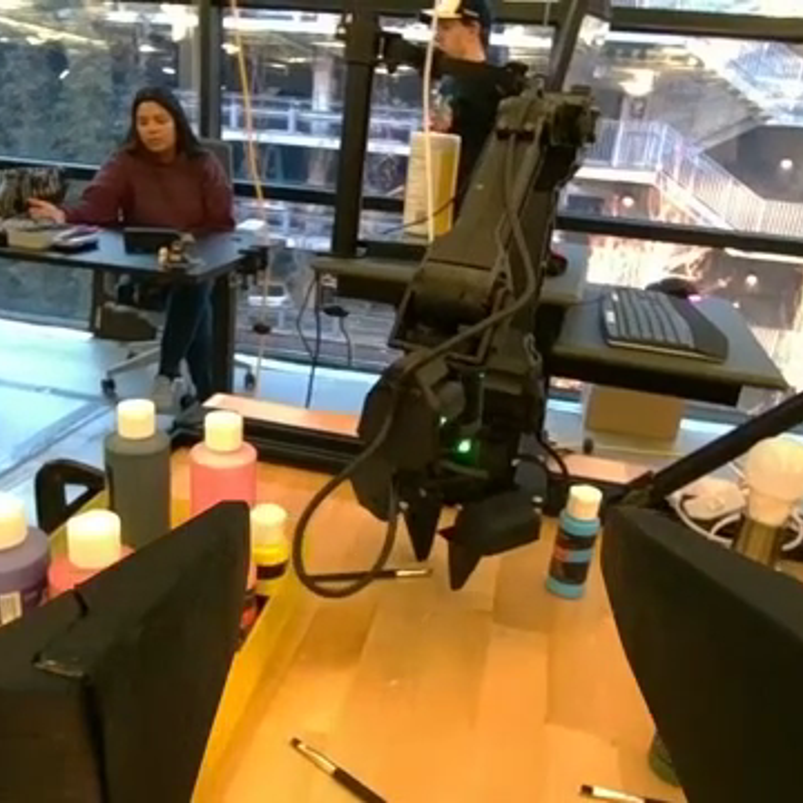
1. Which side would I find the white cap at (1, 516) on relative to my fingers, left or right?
left
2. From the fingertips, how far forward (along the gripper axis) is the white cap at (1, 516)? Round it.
25 cm
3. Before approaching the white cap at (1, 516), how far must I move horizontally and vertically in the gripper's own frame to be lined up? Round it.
left 20 cm / down 13 cm
